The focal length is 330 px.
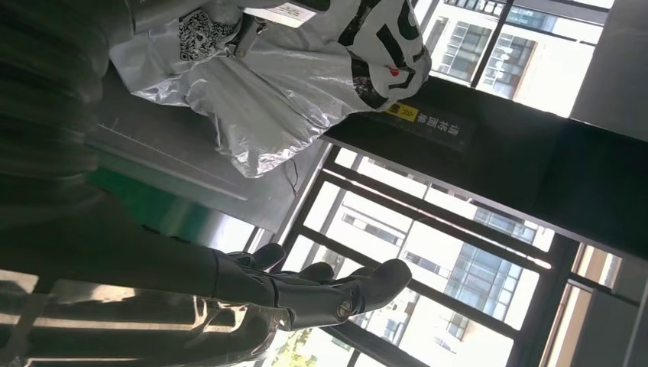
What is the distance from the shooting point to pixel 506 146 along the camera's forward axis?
0.425m

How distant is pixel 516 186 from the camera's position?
414 millimetres

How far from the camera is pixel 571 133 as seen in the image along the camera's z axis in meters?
0.409

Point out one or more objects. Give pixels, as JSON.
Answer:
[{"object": "package", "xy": [260, 91]}]

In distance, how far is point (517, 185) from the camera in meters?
0.414

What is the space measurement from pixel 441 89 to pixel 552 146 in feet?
0.523

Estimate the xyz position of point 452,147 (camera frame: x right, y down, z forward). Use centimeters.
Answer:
(17.5, -5.5, 44.2)

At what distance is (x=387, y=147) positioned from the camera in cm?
46.3

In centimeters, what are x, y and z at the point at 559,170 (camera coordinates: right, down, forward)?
(29.3, -2.1, 40.3)

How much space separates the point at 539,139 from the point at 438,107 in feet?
0.435

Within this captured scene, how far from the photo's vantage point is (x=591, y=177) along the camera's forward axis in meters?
0.392

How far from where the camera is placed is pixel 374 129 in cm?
47.4

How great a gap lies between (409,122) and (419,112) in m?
0.020

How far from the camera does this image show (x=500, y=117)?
43.6cm
